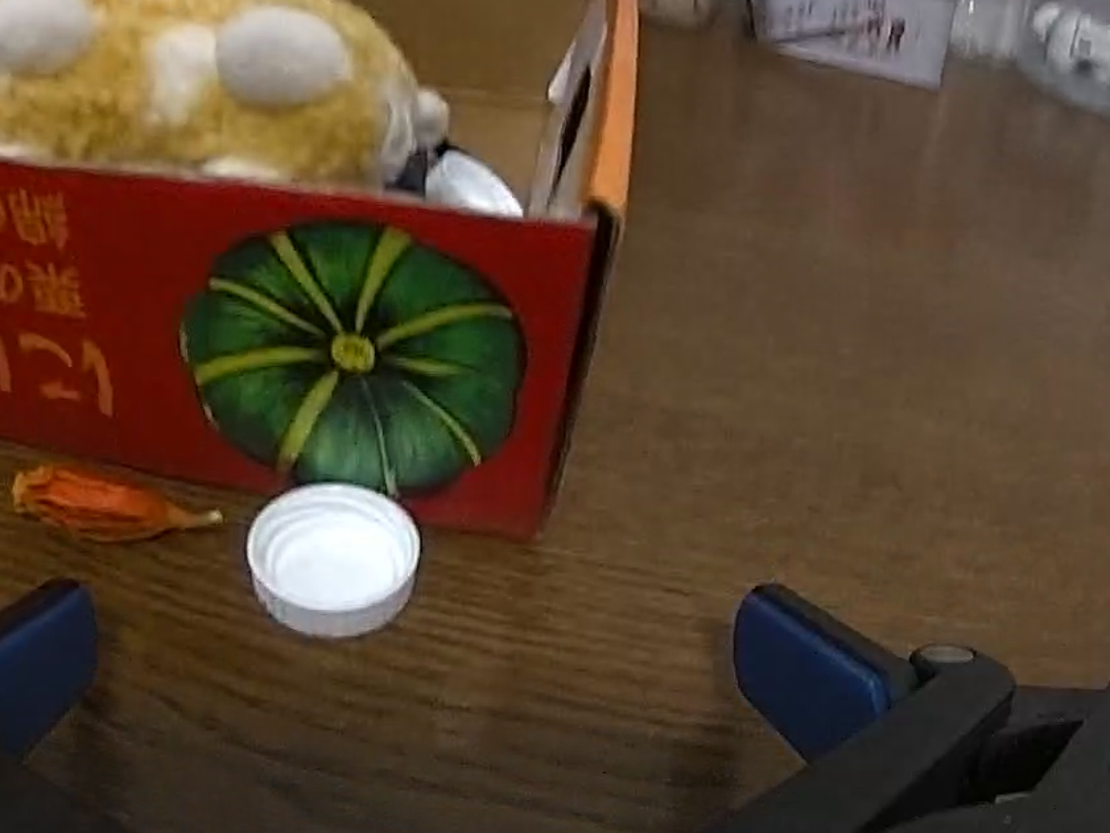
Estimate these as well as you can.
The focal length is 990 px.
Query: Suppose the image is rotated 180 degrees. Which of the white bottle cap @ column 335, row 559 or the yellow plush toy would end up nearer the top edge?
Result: The white bottle cap
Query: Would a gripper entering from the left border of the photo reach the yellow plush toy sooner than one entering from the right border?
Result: Yes
